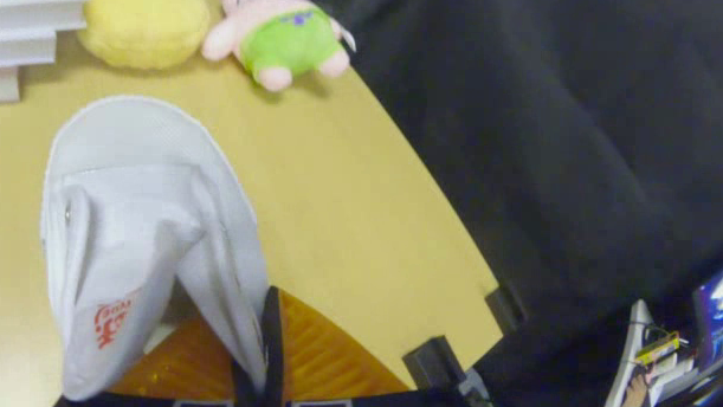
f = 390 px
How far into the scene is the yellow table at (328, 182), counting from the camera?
451 millimetres
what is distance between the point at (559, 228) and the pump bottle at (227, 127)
pump bottle not found
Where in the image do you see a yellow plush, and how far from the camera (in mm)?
(141, 15), 322 millimetres
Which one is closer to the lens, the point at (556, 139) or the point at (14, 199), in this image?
the point at (14, 199)
